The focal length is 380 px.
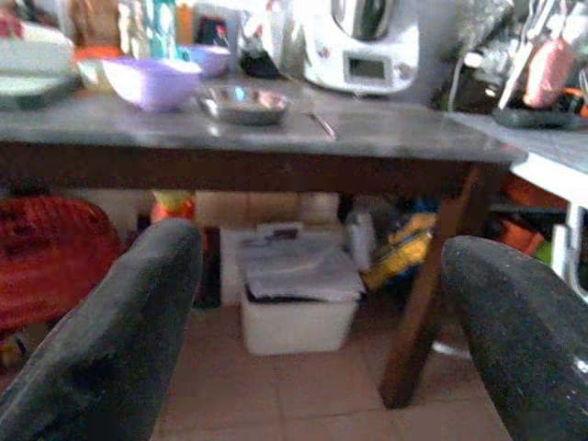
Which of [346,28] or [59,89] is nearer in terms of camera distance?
[59,89]

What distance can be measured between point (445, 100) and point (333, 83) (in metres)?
0.44

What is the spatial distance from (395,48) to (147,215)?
879 mm

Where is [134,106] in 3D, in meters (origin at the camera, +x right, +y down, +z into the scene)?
(-0.258, -0.179, 0.581)

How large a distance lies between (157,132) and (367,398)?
858 millimetres

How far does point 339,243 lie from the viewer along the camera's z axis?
1.14 metres

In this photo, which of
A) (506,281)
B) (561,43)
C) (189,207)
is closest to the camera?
(506,281)

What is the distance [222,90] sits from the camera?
620 millimetres

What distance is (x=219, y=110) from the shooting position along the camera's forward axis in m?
0.53

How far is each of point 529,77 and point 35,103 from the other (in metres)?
0.98

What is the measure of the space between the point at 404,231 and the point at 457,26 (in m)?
0.61

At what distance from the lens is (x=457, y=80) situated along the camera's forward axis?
947 mm

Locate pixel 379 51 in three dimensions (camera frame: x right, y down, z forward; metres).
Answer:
(0.199, -0.411, 0.906)

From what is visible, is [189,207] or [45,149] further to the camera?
[189,207]

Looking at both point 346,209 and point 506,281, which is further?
point 346,209

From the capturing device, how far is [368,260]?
1142mm

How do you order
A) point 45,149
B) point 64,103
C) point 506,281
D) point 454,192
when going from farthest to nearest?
point 454,192 > point 64,103 > point 45,149 > point 506,281

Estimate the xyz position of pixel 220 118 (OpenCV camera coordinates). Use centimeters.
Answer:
(-11.5, -14.9, 54.1)

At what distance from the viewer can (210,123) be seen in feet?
1.78

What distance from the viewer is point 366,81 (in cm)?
88.1

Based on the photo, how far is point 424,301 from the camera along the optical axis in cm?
77.9

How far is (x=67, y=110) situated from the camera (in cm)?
52.2

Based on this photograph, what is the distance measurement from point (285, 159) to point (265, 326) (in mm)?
604
